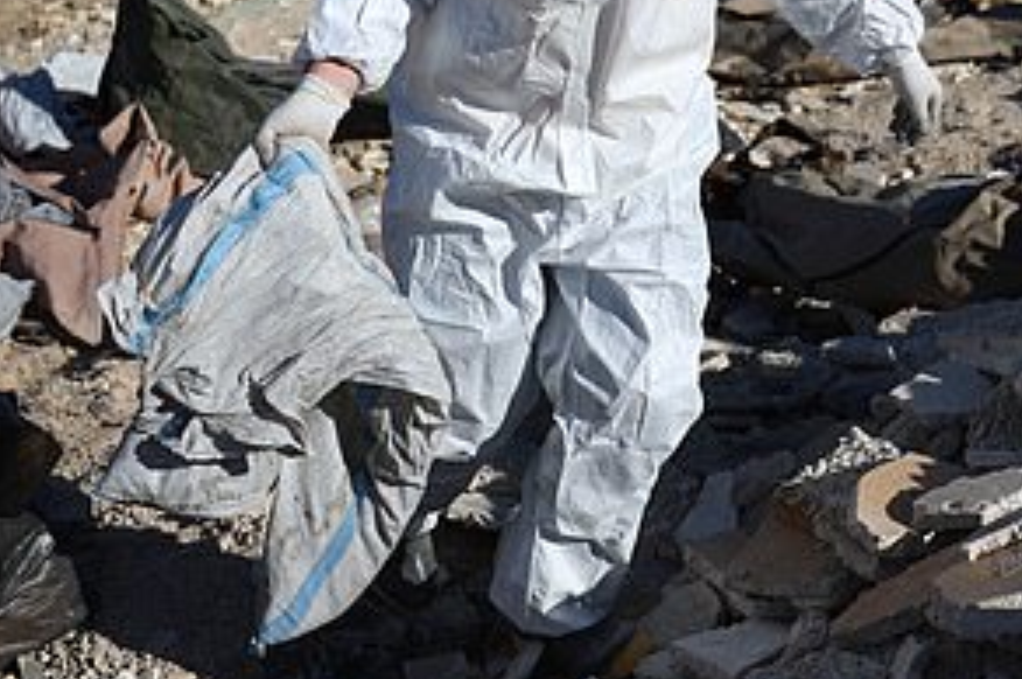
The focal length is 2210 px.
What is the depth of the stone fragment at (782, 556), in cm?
376.0
